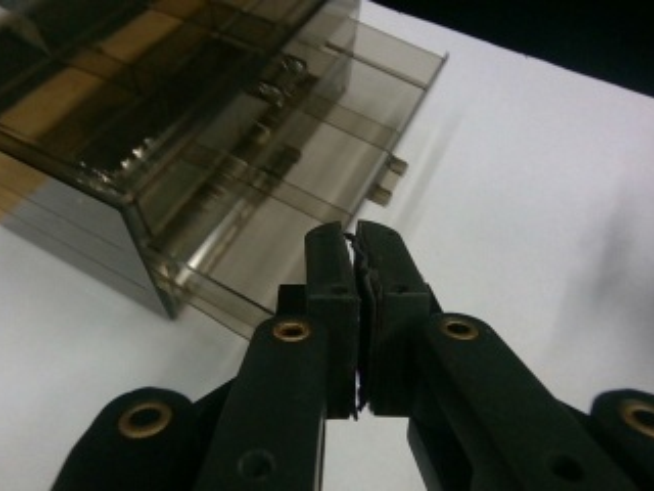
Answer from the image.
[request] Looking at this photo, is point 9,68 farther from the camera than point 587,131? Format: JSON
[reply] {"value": false}
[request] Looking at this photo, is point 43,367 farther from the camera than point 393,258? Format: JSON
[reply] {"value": true}
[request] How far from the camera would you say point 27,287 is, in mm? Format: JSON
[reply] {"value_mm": 246}
